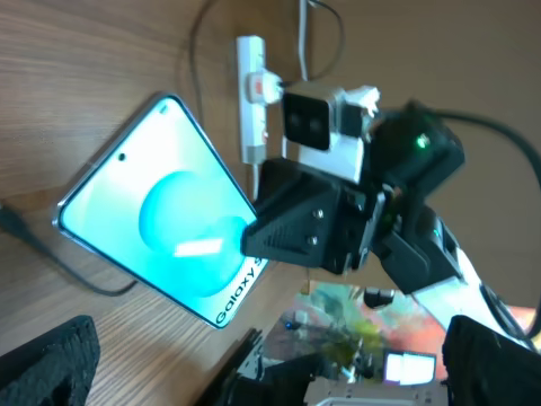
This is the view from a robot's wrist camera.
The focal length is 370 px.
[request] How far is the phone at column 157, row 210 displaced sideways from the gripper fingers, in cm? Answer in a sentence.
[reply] Lining my fingers up with the phone at column 157, row 210 takes a sideways move of 5.0 centimetres left.
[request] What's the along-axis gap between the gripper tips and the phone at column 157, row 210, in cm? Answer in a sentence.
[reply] The forward offset of the phone at column 157, row 210 from the gripper's fingertips along the gripper's axis is 7.0 centimetres.
